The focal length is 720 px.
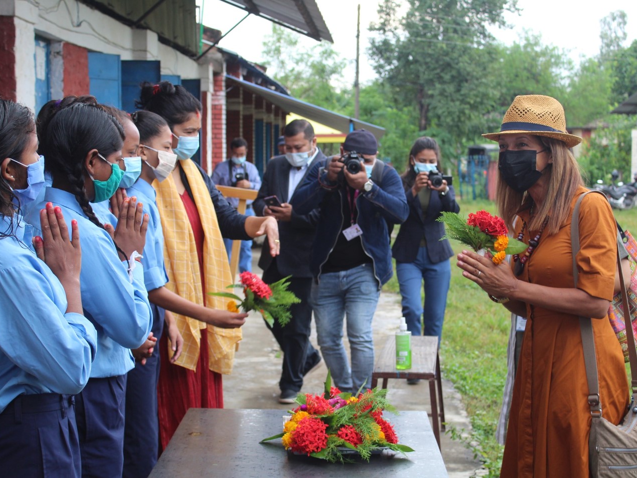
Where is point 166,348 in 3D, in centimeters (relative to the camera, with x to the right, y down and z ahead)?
(-74, 54, 353)

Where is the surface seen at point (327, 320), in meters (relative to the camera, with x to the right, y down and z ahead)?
(0.06, 0.54, 4.78)

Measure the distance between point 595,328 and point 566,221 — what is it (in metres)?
0.42

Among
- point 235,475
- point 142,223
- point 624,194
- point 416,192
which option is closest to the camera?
point 235,475

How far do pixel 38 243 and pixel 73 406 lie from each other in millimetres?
539

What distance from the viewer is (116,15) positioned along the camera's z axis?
22.4 ft

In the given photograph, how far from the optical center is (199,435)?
2.68 meters

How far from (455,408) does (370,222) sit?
5.67 feet

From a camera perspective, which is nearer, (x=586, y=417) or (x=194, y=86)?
(x=586, y=417)

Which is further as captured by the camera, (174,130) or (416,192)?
(416,192)

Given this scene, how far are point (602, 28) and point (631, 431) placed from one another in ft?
263

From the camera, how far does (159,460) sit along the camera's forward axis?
8.01ft

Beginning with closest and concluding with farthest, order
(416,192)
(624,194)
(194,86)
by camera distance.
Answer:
(416,192) < (194,86) < (624,194)

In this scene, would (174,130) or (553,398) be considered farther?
(174,130)

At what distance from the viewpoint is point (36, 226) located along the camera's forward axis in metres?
2.31

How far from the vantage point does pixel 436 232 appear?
224 inches

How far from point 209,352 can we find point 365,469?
1635 mm

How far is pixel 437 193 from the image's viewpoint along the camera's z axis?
5.68m

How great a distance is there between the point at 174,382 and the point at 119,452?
1.11 m

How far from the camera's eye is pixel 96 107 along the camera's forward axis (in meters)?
2.53

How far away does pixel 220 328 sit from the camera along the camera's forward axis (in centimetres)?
371

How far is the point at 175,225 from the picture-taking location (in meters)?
3.59

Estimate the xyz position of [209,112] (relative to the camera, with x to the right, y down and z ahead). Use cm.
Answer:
(-156, -182, 1038)
